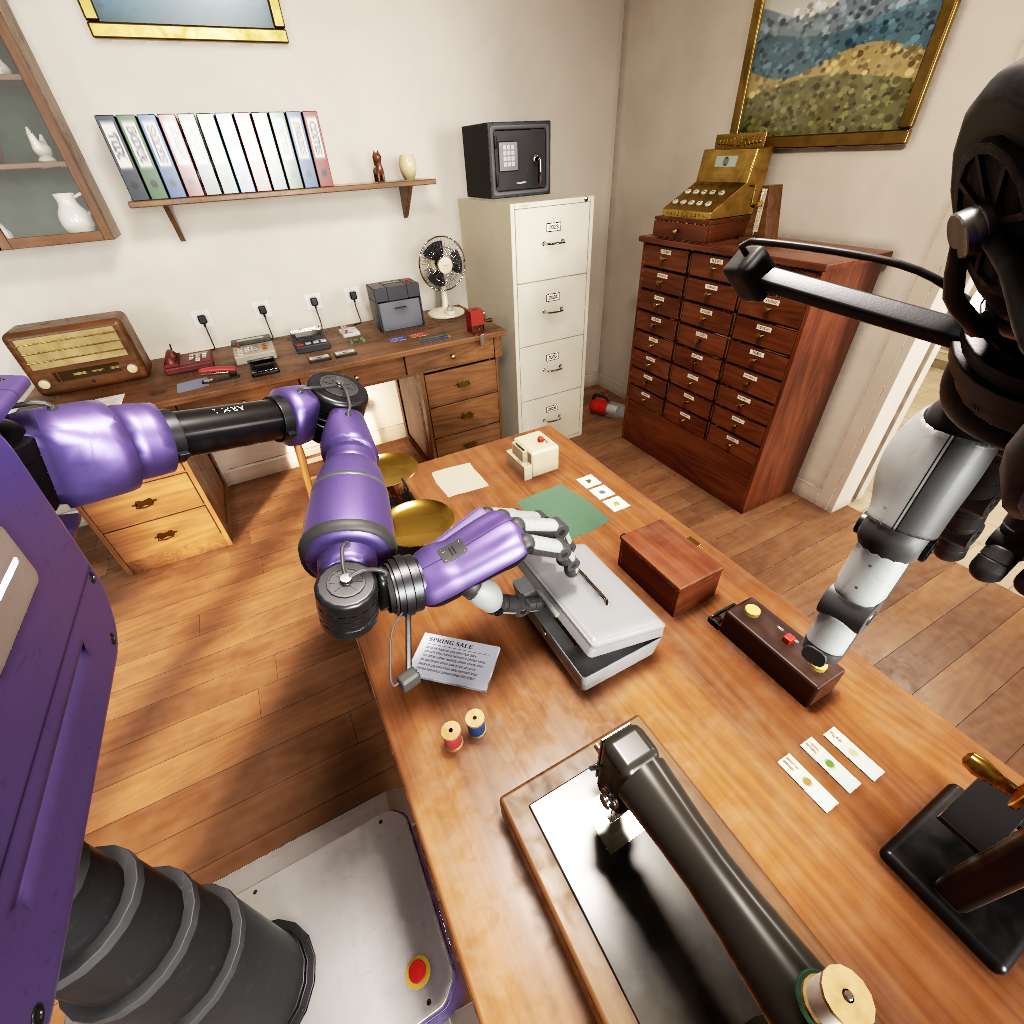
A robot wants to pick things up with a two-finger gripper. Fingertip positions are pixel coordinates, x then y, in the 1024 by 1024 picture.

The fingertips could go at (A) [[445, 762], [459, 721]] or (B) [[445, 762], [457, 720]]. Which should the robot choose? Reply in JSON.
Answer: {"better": "B", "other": "blocked"}

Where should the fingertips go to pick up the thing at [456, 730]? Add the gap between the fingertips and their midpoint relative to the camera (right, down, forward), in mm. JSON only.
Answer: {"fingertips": [[436, 744], [469, 745]], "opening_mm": 52, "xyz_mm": [-92, 360, 711]}

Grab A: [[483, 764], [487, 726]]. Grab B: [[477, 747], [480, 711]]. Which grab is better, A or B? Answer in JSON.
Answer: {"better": "B", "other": "finger_hits_object"}

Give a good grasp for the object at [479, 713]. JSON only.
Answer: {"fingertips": [[462, 720], [491, 735]]}

